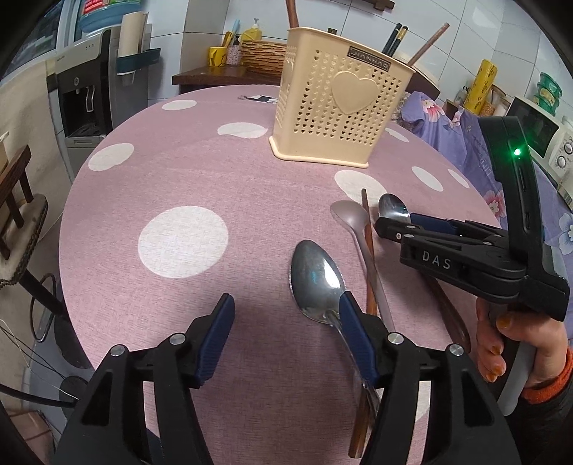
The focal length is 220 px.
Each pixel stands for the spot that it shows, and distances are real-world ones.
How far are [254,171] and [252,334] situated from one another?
0.161 m

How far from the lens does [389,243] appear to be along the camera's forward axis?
191 mm

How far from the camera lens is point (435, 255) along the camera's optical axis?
0.340 ft

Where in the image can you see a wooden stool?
(14, 186)

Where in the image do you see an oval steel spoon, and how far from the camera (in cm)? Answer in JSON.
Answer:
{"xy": [315, 279], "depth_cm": 13.0}

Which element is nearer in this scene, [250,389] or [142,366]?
[142,366]

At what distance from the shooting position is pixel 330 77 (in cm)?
16.9

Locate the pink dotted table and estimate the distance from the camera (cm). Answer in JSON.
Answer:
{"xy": [179, 178], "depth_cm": 19.0}

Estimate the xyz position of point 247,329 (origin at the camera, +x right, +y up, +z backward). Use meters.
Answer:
(-0.023, -0.052, -0.120)

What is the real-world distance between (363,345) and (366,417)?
7.2cm

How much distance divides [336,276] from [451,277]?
2.78 inches

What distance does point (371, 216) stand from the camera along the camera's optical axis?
0.688 ft

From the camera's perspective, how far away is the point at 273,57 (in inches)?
21.26

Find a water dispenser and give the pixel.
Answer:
(86,96)

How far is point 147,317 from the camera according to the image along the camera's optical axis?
108 millimetres

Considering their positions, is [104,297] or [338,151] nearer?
[104,297]

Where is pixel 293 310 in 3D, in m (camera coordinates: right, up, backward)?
(0.004, -0.044, -0.133)

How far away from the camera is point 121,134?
9.26 inches

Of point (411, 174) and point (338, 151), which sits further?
point (411, 174)

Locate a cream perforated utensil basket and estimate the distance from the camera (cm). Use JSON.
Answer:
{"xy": [340, 118], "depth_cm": 21.2}

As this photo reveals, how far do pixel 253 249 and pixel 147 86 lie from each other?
973 mm

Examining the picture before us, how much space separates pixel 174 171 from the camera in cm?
19.6
